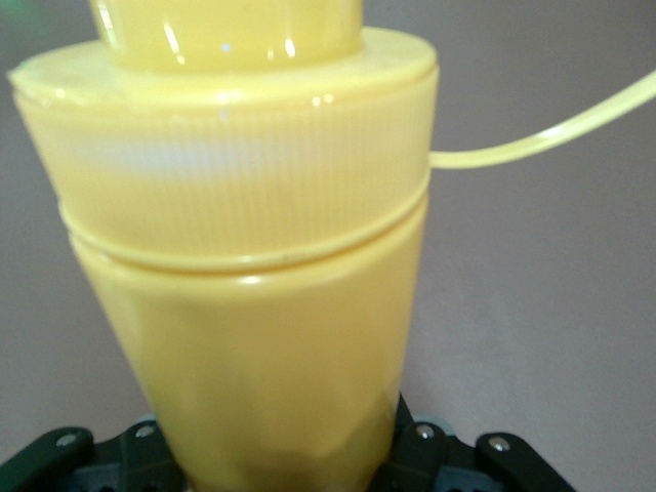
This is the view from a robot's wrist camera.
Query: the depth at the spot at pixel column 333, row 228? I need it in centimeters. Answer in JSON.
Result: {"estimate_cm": 7.0}
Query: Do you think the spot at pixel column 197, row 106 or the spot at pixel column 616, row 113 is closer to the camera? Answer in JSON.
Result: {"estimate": "spot at pixel column 197, row 106"}
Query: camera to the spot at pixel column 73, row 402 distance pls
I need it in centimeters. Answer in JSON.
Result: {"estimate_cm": 34.2}
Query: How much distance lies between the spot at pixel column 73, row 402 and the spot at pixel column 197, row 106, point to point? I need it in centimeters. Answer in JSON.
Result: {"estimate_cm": 38.9}
